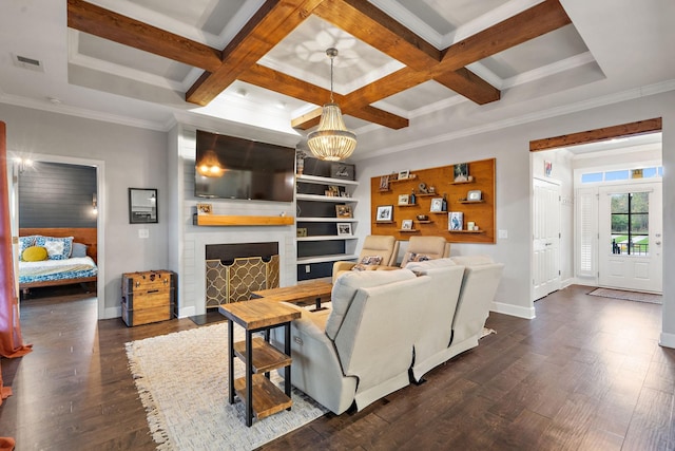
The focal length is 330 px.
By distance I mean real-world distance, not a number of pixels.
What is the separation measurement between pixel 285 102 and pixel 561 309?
5.00 meters

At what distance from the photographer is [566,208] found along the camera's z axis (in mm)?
6562

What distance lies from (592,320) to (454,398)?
10.1 feet

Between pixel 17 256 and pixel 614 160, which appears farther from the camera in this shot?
pixel 614 160

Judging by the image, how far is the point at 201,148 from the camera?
443 cm

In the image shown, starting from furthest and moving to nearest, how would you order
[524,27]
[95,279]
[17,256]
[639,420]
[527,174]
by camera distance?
[95,279]
[527,174]
[17,256]
[524,27]
[639,420]

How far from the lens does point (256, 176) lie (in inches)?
196

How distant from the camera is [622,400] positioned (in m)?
2.32

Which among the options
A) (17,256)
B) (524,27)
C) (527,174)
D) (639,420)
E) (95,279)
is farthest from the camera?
(95,279)

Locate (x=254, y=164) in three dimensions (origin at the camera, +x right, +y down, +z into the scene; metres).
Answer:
(-1.26, -0.93, 4.95)

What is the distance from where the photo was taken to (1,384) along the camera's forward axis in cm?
235

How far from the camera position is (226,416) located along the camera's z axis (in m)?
2.09

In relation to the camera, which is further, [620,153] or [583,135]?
[620,153]

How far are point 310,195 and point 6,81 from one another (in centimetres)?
404

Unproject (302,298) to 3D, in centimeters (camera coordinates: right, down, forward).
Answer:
(-36, 75, 333)

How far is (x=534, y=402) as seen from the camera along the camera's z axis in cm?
230

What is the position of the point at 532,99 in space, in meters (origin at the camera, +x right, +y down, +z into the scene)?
(2.28, -1.47, 3.81)

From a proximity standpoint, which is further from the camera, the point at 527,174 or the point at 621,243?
the point at 621,243

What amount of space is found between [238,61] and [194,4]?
20.5 inches

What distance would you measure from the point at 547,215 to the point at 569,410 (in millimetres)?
4229

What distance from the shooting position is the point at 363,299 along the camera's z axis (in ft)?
6.15

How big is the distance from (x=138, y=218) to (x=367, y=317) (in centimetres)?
394

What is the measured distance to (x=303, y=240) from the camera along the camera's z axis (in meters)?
5.88
